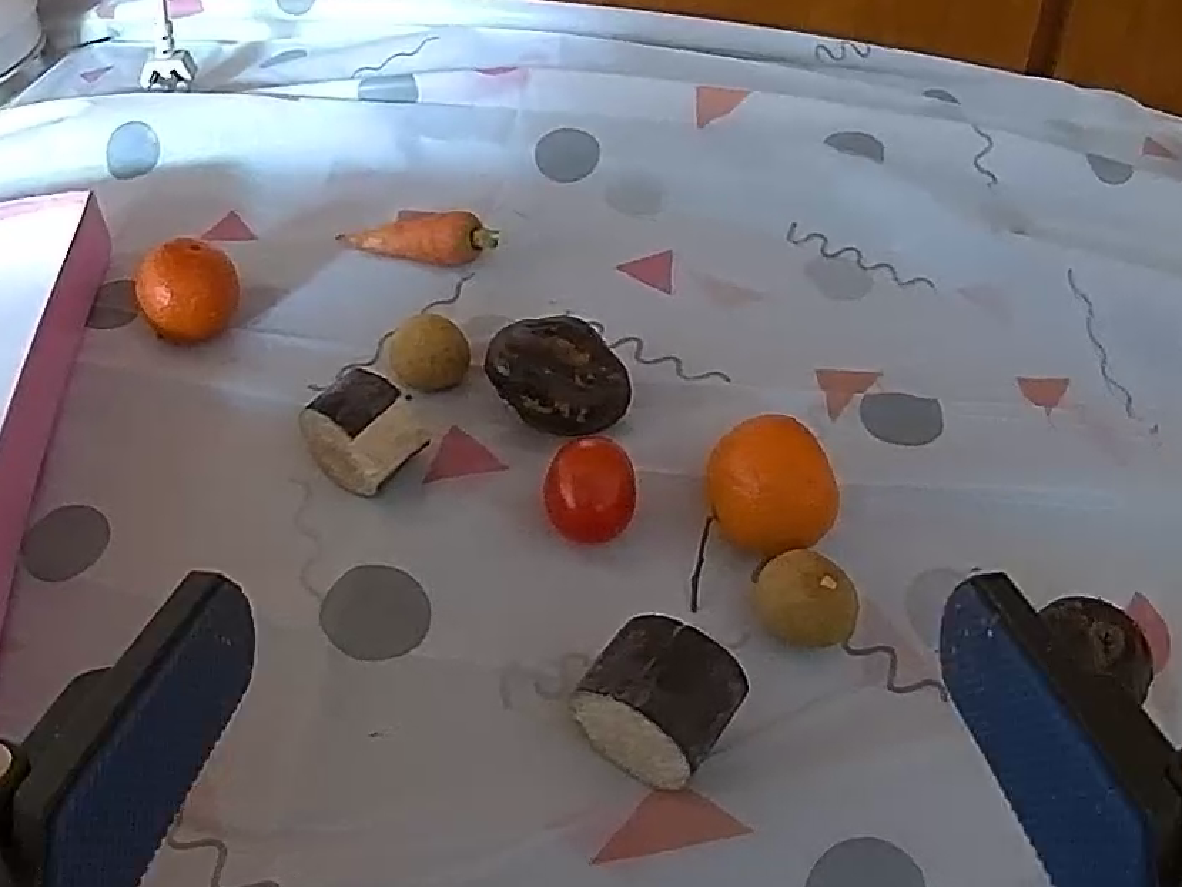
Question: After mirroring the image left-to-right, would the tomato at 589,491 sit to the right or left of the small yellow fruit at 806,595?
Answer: right

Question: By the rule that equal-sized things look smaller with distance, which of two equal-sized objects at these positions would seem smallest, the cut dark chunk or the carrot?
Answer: the carrot

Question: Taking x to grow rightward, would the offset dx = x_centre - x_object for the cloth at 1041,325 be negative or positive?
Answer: negative

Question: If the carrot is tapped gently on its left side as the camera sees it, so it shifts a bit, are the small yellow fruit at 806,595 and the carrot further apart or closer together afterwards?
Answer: closer together

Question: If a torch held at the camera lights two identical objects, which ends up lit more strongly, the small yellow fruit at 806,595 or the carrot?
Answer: the small yellow fruit

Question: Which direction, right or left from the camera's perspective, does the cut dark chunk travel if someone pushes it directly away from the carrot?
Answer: right

